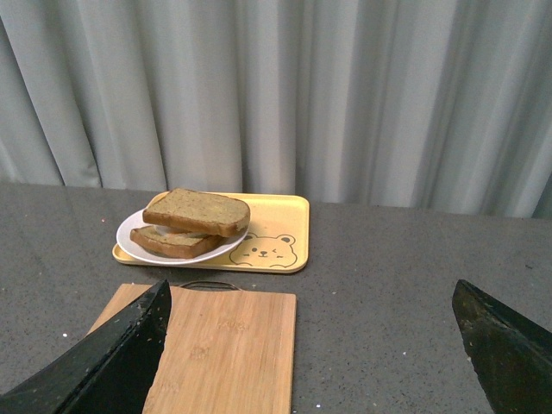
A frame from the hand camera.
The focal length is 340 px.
Operator: What lateral offset separates the wooden board at pixel (221, 345) from the gripper's fingertips (mm)? Just the number. Positive means left.
Robot: 70
Operator: Which vertical way does the arm shift, in its camera's picture, to aim straight at the wooden board at pixel (221, 345)?
Robot: down
Operator: Guess how far the wooden board at pixel (221, 345) is from the lens. Give it in mm. Just the number.
Robot: 380
